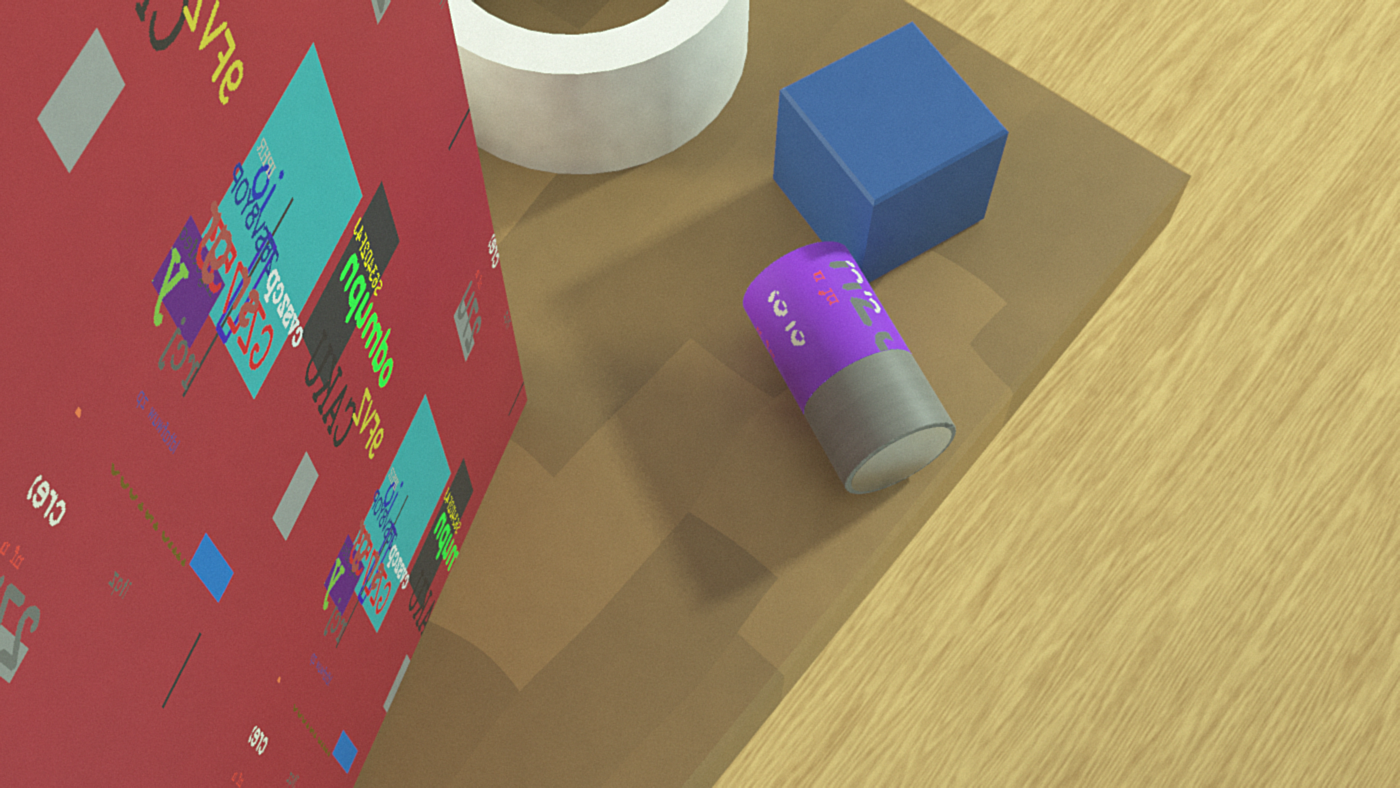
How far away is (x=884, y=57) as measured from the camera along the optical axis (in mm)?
458

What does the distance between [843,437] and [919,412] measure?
0.067ft

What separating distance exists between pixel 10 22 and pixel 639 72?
28.3 centimetres

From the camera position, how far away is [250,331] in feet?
0.89

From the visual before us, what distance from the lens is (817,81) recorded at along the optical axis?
1.492 ft

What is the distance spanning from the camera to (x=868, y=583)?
452 mm

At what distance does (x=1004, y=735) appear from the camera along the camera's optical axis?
122.7 centimetres

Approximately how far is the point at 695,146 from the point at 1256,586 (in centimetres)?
92.1

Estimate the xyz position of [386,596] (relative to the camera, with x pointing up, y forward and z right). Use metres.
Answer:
(-0.047, 0.388, -0.073)

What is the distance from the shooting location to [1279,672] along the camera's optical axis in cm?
125.0

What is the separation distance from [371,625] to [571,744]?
0.07m

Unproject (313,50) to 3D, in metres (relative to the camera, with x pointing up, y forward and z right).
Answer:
(0.054, 0.261, -0.061)

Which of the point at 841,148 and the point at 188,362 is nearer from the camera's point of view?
the point at 188,362

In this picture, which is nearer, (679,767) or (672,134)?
(679,767)

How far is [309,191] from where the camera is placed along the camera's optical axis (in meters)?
0.28

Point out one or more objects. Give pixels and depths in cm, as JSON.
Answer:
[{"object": "battery", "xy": [847, 367], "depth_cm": 42.9}]

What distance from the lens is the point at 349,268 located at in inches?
11.96
